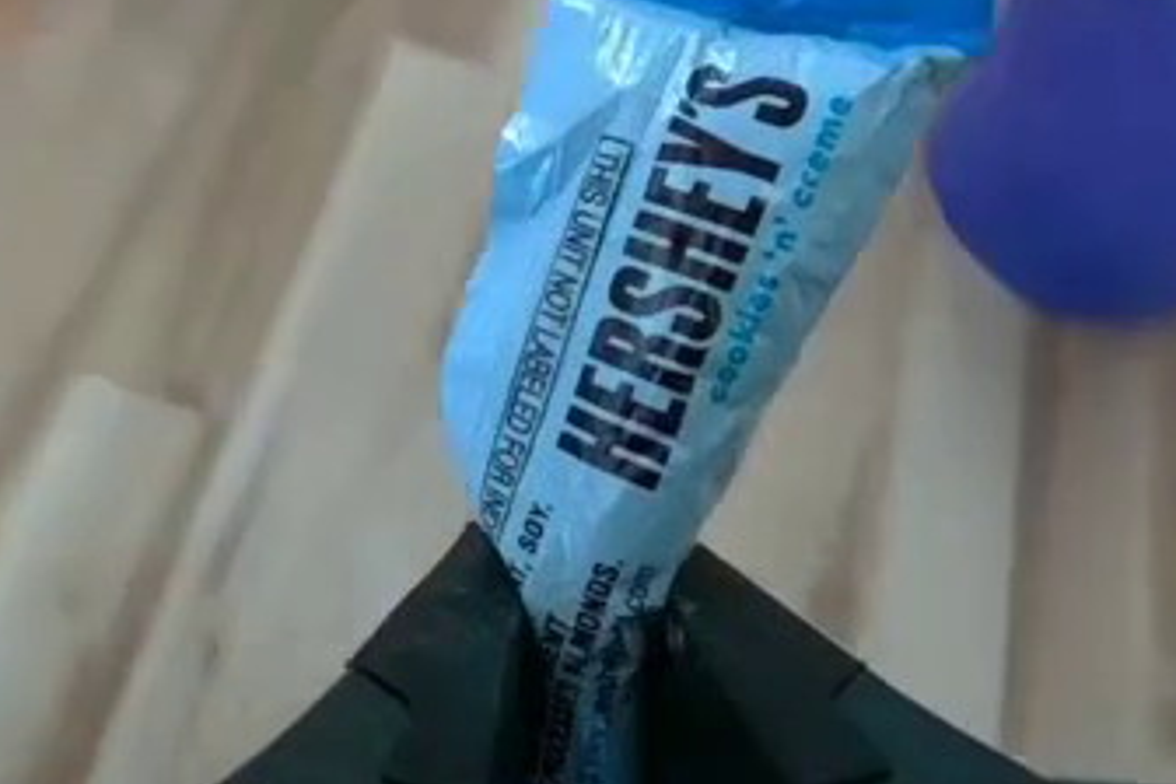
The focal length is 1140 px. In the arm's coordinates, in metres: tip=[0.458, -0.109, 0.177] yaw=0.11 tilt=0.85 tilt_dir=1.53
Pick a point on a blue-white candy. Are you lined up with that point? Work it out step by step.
Blue-white candy: pixel (673, 313)
Where the gripper would land if lowered straight down: (577, 584)
Offset right in the image ≈ -0.002 m
Offset up in the image ≈ 0.008 m
Image right, in the arm's axes = (cos(yaw), sin(yaw)) = (cos(0.11), sin(0.11)) = (0.994, 0.110)
Image up, in the arm's axes = (-sin(yaw), cos(yaw)) = (-0.110, 0.994)
Move = offset right × image right + offset up × image up = -0.002 × (0.994, 0.110) + 0.008 × (-0.110, 0.994) = (-0.003, 0.008) m
Goal = tip + move = (0.458, -0.109) + (-0.003, 0.008) = (0.455, -0.101) m
Length of the move = √((-0.003)² + 0.008²) = 0.009 m
Lined up (within 0.02 m)? 0.009 < 0.02, so yes
